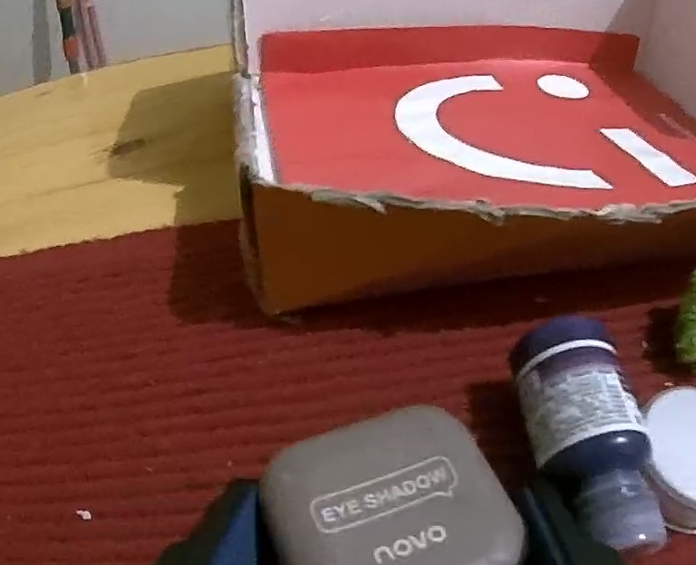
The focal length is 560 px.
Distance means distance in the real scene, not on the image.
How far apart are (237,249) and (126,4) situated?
1.105 meters

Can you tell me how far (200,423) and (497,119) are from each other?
0.203 metres

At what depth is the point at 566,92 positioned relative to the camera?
0.292m

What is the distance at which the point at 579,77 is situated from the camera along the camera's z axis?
315 millimetres

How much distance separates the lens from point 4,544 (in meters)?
0.109

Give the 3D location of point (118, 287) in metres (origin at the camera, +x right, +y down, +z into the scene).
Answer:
(-0.078, 0.000, 0.178)

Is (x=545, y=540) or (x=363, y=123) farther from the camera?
(x=363, y=123)

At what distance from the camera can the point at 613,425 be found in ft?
0.344

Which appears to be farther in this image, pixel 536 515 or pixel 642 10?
pixel 642 10

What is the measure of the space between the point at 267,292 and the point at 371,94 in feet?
0.557

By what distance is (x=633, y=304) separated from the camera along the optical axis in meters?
0.167

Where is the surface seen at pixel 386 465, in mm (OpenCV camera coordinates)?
(7, 35, 103)

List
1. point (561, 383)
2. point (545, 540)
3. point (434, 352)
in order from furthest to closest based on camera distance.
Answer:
point (434, 352), point (561, 383), point (545, 540)

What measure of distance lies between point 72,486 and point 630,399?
13.7 centimetres

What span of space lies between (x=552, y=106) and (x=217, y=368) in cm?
22.5

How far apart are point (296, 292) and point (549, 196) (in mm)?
113

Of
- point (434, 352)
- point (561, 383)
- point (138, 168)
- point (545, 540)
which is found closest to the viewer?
point (545, 540)

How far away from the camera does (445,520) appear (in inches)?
3.70

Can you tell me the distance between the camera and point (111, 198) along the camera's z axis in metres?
0.224

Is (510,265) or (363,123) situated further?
(363,123)

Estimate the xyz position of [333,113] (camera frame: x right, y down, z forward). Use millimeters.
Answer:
(-8, -83, 267)

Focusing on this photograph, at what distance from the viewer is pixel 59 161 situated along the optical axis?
258mm

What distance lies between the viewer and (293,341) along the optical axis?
0.158 metres
